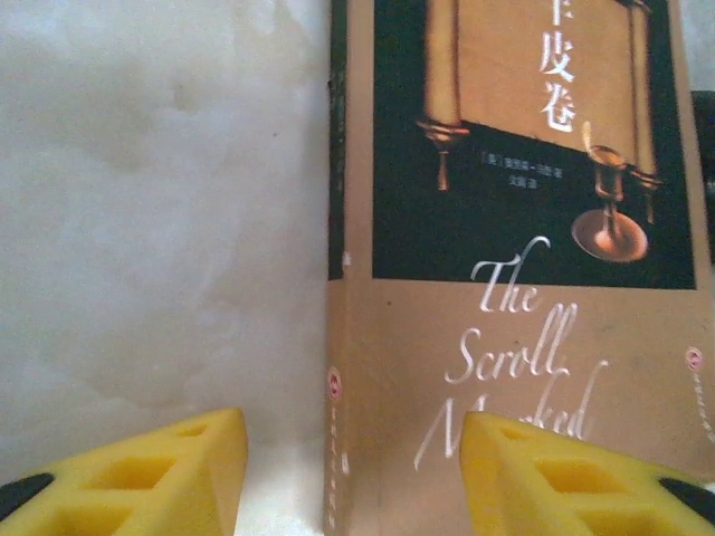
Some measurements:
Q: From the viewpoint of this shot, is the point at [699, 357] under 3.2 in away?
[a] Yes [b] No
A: [b]
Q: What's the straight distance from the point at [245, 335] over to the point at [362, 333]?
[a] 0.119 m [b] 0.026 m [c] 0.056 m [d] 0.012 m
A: [b]
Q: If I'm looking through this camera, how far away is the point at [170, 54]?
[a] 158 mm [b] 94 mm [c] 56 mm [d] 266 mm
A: [b]
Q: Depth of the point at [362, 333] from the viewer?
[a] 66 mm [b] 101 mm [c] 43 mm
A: [b]
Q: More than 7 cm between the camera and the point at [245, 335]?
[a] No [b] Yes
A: [b]
